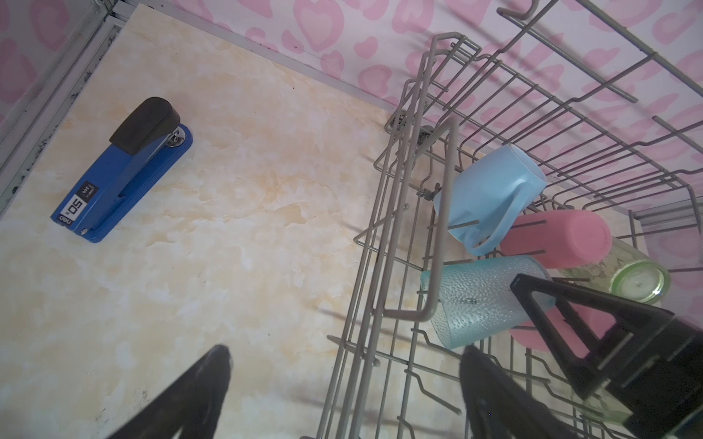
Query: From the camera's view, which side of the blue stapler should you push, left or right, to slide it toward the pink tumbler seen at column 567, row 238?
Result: left
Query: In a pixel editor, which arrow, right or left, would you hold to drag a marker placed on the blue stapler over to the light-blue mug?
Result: right
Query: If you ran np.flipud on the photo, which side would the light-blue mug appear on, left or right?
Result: right
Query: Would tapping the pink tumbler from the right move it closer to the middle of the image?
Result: yes
